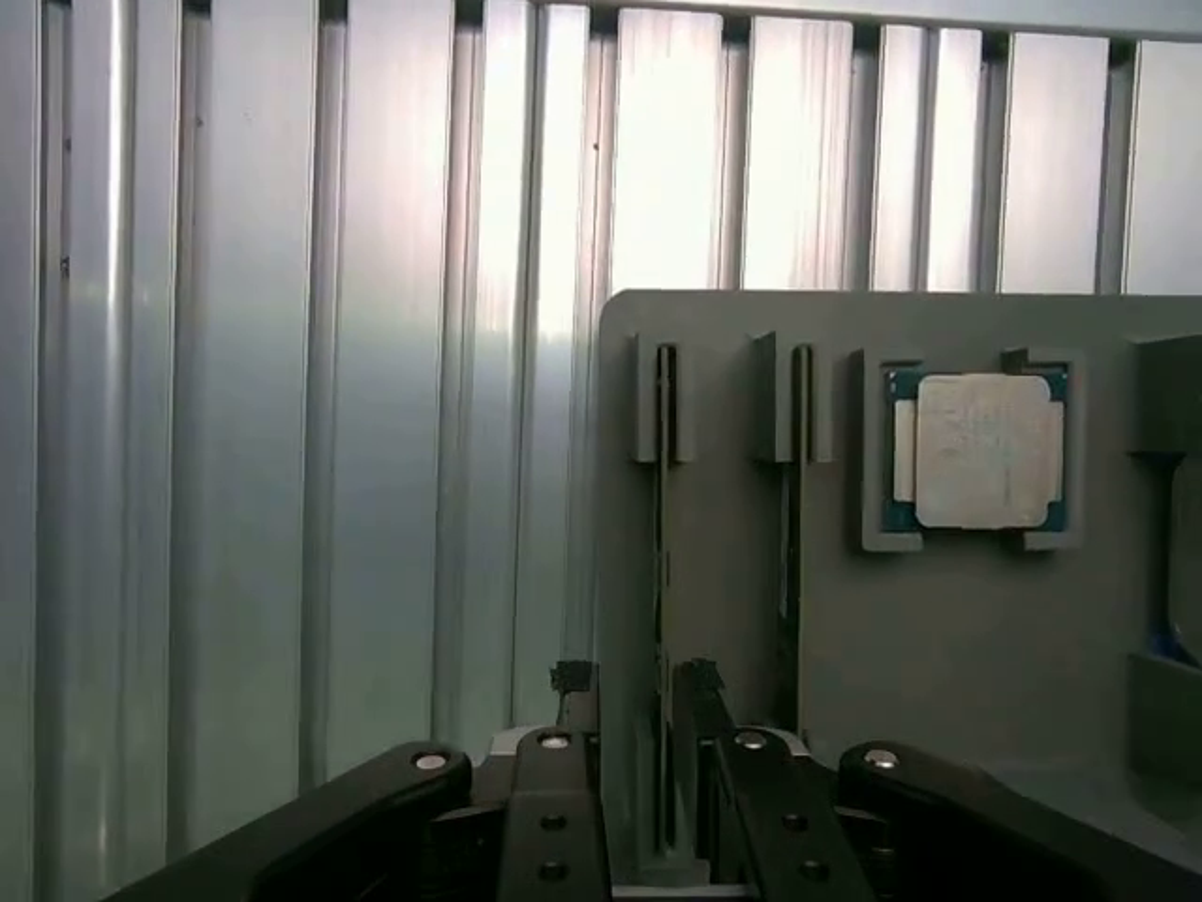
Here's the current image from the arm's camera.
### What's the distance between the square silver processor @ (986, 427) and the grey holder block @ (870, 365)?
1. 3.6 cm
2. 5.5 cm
1

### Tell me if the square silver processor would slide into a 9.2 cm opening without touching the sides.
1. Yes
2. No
1

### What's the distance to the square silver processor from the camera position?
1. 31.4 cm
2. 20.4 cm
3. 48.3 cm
2

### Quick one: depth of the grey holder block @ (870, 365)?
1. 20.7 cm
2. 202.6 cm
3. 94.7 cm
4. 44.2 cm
1

